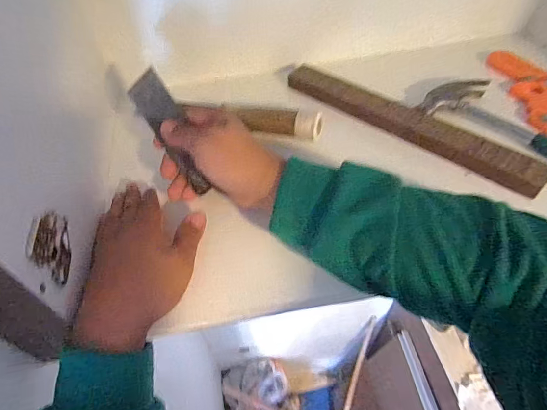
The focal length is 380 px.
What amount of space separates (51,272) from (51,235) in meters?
0.027

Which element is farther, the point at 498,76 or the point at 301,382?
the point at 301,382

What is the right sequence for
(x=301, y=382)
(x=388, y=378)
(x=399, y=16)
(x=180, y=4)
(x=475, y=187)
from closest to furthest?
1. (x=475, y=187)
2. (x=180, y=4)
3. (x=399, y=16)
4. (x=388, y=378)
5. (x=301, y=382)

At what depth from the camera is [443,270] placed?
282mm

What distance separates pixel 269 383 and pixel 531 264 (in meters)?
1.477

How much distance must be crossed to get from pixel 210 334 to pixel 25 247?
1.303 metres

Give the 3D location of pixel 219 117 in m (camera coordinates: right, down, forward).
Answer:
(-0.050, -0.080, 0.344)

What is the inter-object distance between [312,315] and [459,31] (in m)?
1.465

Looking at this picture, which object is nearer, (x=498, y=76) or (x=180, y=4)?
(x=180, y=4)

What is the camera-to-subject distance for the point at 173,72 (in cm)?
50.5

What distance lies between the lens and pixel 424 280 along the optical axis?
0.291 m

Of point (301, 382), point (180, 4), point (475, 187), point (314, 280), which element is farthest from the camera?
point (301, 382)

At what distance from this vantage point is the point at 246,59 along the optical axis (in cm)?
53.3

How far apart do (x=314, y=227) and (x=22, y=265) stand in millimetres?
216

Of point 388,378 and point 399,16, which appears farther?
point 388,378

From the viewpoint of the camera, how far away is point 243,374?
1505mm

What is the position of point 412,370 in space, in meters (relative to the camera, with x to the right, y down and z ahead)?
(0.436, 0.521, 1.237)

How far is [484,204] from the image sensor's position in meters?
0.292

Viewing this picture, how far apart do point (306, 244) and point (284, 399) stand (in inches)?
57.37

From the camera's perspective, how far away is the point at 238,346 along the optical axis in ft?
4.868

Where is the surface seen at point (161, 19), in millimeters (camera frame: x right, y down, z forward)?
(-140, -230, 458)

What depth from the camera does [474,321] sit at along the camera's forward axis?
0.930 ft

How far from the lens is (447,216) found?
0.966ft
